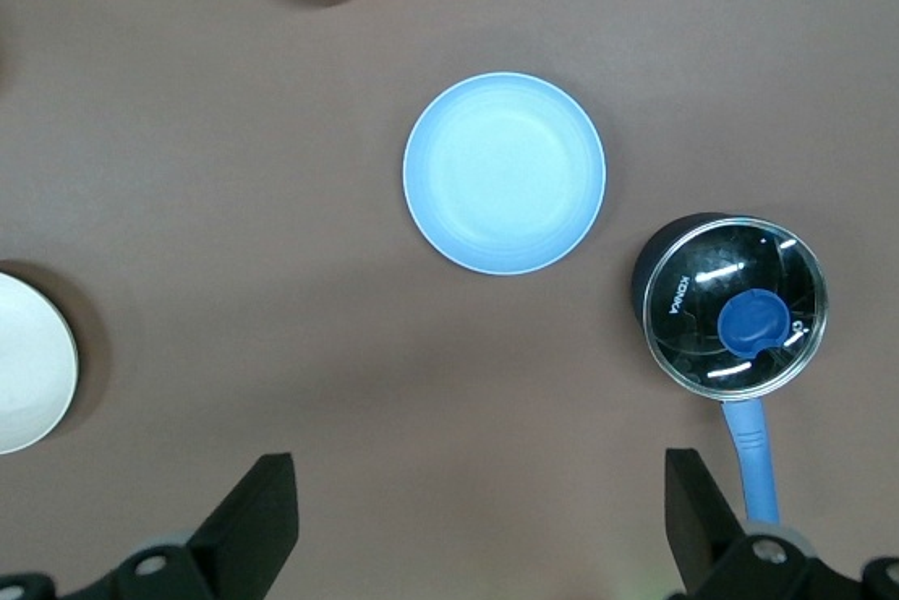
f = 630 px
Input: The blue plate — how wide is it in reality? Tell me briefly.
Output: That'd be about 20.2 centimeters.
Input: What's the range from the camera to the blue plate? Tell me briefly.
Output: The camera is 64.0 centimeters from the blue plate.
